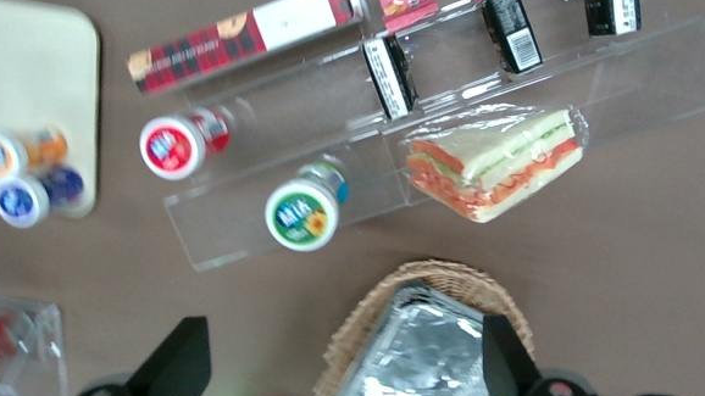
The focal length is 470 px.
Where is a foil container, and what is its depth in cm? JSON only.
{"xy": [405, 378], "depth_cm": 59.1}
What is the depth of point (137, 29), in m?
0.58
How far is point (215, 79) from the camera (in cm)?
58.0
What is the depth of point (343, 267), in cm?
62.8
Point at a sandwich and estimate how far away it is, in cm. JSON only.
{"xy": [497, 162], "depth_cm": 33.9}
